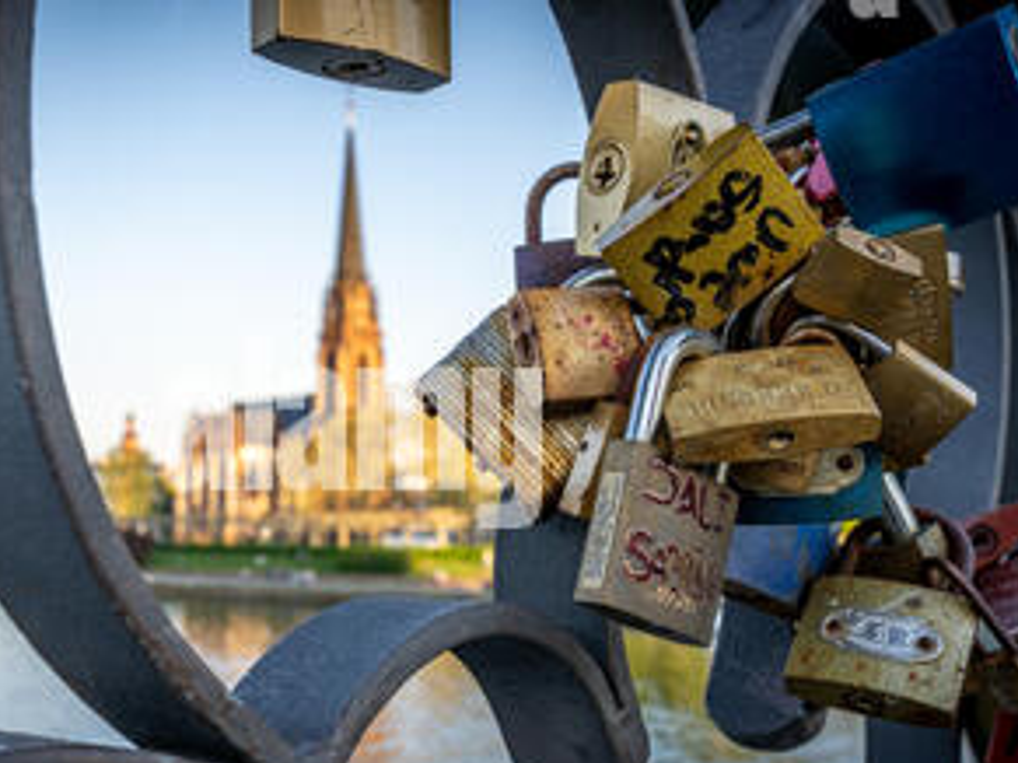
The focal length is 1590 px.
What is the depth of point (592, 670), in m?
0.454
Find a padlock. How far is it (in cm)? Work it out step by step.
Position in the image: (659, 519)
Edge pixels: (659, 635), (662, 334)
Apparent span = √((662 − 659)² + (635 − 334)²) = 301 px
Physical span ≈ 7.2 cm
Distance = focal length × physical span / apparent span = 1590 × 7.2 / 301 = 38.0 cm
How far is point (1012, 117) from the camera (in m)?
0.429
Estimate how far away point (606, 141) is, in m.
0.419
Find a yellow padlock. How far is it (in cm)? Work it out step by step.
Position in the image: (711, 232)
Edge pixels: (631, 288), (788, 180)
Apparent span = √((788 − 631)² + (288 − 180)²) = 191 px
Physical span ≈ 4.7 cm
Distance = focal length × physical span / apparent span = 1590 × 4.7 / 191 = 39.1 cm
